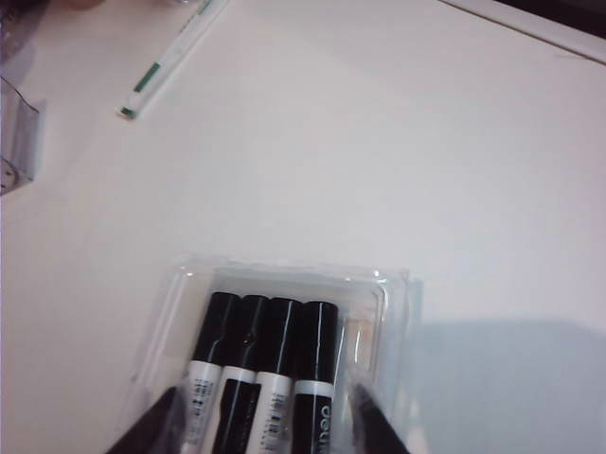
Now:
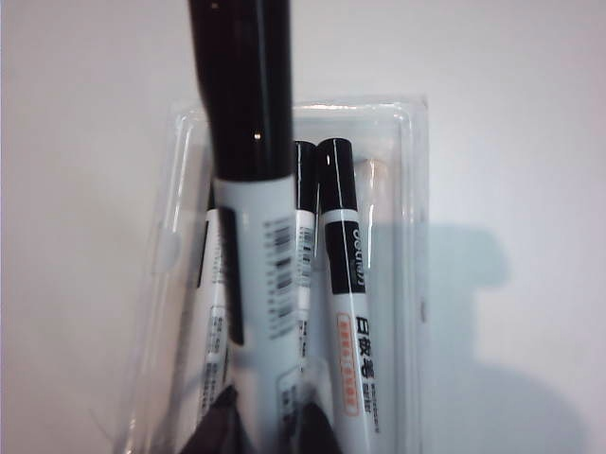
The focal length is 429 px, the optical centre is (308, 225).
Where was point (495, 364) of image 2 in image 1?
out of view
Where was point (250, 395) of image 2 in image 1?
moved
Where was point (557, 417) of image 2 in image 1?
out of view
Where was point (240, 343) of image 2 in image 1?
out of view
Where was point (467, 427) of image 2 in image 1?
out of view
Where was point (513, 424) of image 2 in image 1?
out of view
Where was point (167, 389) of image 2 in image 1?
out of view
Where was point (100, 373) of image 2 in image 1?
out of view
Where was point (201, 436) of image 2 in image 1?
on the gripper
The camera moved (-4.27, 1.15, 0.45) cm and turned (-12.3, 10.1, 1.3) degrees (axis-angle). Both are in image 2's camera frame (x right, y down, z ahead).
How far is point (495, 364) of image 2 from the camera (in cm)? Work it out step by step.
Match in image 1: out of view, so can't triangulate
Depth by eye ~ 16.7 cm
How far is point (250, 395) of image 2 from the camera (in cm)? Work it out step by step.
Match in image 1: it moved, so can't triangulate
Depth by eye ~ 7.9 cm
